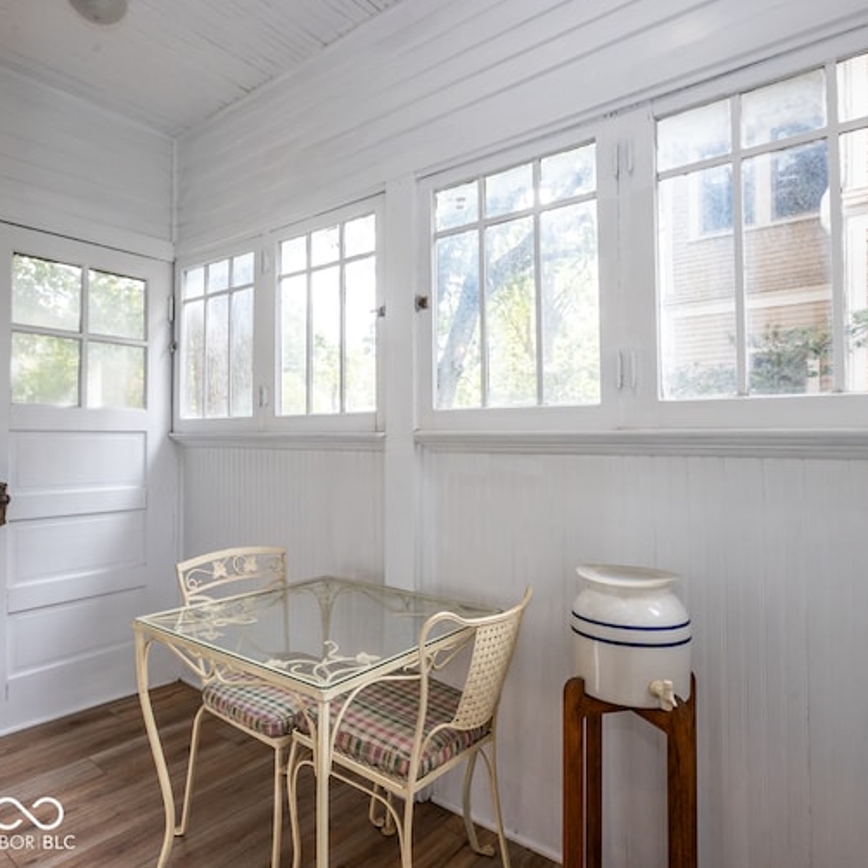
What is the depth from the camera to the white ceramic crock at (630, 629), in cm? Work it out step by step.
Edge pixels: (632, 566), (632, 708)
Actual span parallel to the image plane ≈ 31.7 cm
Apparent span = 708 - 566 = 142 px
Focal length ≈ 570 px
Depth = focal length × actual span / apparent span = 570 × 31.7 / 142 = 127.2 cm
